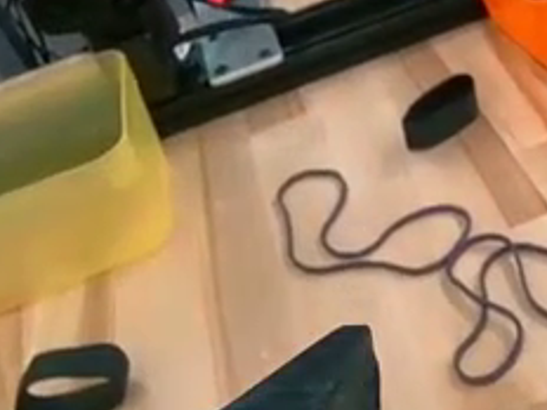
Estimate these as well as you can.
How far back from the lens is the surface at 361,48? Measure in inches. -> 20.3 inches
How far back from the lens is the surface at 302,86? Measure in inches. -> 20.5 inches
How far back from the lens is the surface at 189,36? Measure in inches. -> 21.4 inches
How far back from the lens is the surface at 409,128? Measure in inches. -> 16.3 inches
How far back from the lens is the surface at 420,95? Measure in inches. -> 18.2 inches
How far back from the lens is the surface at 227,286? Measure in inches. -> 15.5 inches
